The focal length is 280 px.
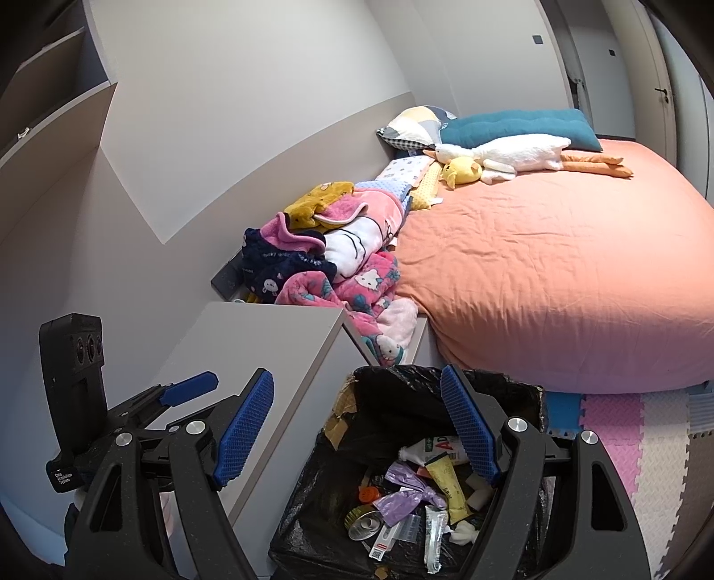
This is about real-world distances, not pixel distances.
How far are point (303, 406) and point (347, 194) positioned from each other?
781 mm

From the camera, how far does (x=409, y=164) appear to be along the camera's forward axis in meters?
1.407

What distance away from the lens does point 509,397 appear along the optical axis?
1.057ft

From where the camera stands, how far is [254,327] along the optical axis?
515mm

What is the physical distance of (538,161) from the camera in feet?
3.245

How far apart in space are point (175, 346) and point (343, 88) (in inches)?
59.80

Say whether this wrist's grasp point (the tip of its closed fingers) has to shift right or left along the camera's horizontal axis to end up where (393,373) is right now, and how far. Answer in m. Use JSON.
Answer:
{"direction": "right", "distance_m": 0.056}

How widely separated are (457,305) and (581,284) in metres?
0.382

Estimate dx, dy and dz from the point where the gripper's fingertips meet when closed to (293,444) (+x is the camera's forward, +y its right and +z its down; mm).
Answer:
(222, -95, 172)

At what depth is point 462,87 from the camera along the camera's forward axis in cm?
181.6

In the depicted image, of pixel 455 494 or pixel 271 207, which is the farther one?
pixel 271 207

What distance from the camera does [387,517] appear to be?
1.265ft

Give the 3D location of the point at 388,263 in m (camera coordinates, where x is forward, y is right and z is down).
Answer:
(0.829, 0.092, -0.112)

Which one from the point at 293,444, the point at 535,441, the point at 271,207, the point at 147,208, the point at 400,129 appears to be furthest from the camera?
the point at 400,129

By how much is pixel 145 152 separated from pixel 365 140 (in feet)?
3.968

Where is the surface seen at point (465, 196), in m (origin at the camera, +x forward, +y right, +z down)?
(1.107, 0.485, -0.469)

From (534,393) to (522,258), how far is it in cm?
58.4

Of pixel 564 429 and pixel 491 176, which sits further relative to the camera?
pixel 491 176

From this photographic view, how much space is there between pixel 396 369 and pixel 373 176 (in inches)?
52.23

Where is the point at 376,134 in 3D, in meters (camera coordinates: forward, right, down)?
(1.496, 0.114, -1.044)

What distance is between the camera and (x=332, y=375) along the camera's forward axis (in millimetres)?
427

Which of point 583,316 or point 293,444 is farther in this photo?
point 583,316

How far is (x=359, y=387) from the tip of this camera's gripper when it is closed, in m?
0.352

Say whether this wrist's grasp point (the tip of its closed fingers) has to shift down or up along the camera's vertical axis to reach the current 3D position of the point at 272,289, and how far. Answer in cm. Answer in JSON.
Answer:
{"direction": "up", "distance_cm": 6.6}

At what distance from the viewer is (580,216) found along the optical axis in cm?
72.0

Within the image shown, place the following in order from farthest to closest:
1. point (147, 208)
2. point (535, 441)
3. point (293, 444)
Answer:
point (147, 208) → point (293, 444) → point (535, 441)

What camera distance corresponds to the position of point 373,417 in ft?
1.589
